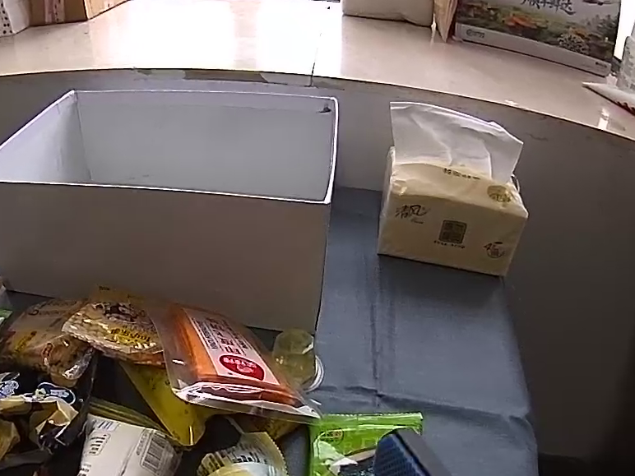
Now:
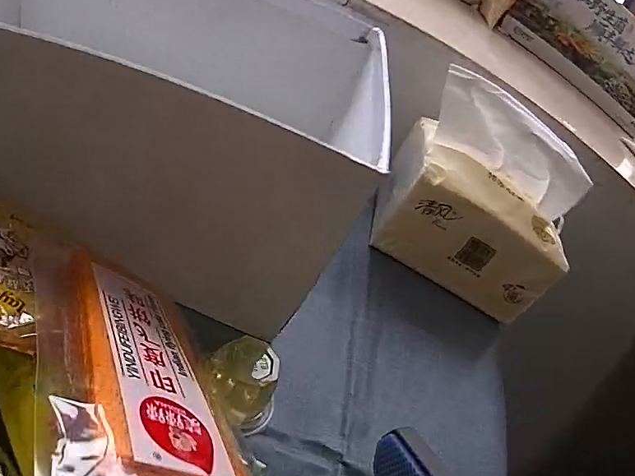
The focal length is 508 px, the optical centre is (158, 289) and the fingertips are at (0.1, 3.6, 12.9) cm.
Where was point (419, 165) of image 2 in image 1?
[389, 185]
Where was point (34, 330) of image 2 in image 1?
[160, 348]
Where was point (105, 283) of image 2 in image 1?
[192, 315]
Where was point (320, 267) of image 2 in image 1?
[321, 277]
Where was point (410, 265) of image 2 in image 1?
[411, 257]
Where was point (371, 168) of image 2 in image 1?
[324, 203]
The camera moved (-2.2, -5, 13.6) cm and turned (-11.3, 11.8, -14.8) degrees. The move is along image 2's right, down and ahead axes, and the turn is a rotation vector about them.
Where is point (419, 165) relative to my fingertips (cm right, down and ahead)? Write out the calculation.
In image 1: (389, 185)
Lens distortion: large, but it mostly cancels out here
Corrected for the turn = (389, 185) rotated by (11.3, -11.8, 14.8) degrees = (311, 137)
Shift in x = 311 − 419 = -108 px
Pixels from centre = 311 − 158 = 153 px
Depth = (focal length × move right − pixels from centre × move ahead) ÷ shift = (508 × (-2.2) − 153 × 13.6) ÷ (-108) = (-1117.6 − 2080.8) ÷ (-108) = -3198.4 ÷ (-108) = 29.6 cm
Right of the camera ≈ 17.2 cm
Down from the camera ≈ -8.2 cm
From the fingertips = (right, down, depth) − fingertips = (17.2, -8.2, 29.6) − (0.1, 3.6, 12.9) = (17.1, -11.8, 16.7) cm
Would closing now pinch that exact spot? no
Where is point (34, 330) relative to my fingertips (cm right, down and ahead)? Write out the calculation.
In image 1: (160, 348)
Lens distortion: small
Corrected for the turn = (160, 348) rotated by (11.3, -11.8, 14.8) degrees = (52, 233)
Shift in y = 233 − 330 = -97 px
Pixels from centre = 233 − 289 = -56 px
Depth = (focal length × move down − pixels from centre × move ahead) ÷ shift = (508 × (-5) − (-56) × 13.6) ÷ (-97) = (-2540 − (-761.6)) ÷ (-97) = -1778.4 ÷ (-97) = 18.3 cm
Right of the camera = (x − centre x) × depth ÷ focal length = (34 − 158) × 18.3 ÷ 508 = -4.5 cm
Down from the camera = (y − centre y) × depth ÷ focal length = (330 − 289) × 18.3 ÷ 508 = 1.5 cm
From the fingertips = (right, down, depth) − fingertips = (-4.5, 1.5, 18.3) − (0.1, 3.6, 12.9) = (-4.6, -2.1, 5.4) cm
Would closing now pinch that exact spot? no
